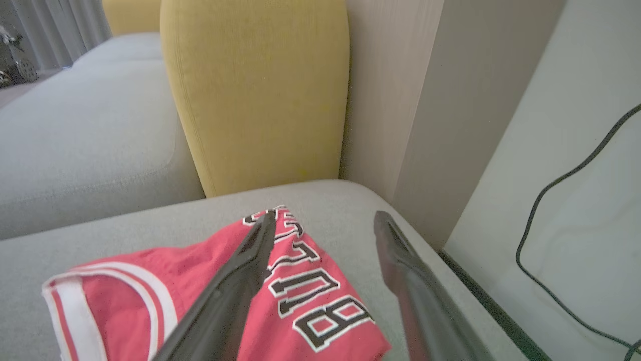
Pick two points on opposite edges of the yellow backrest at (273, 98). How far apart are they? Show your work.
True span ≈ 29.6 cm
Endpoints: (174, 98), (347, 98)
Span in pixels = 347 - 174 = 173 px
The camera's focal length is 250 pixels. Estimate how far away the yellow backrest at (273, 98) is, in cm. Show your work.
Depth = focal length * true span / span in pixels = 250 * 29.6 / 173 = 42.8 cm
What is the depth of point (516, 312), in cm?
48.4
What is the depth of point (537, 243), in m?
0.421
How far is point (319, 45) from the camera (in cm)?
38.7
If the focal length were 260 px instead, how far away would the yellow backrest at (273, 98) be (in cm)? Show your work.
Depth = focal length * true span / span in pixels = 260 * 29.6 / 173 = 44.5 cm
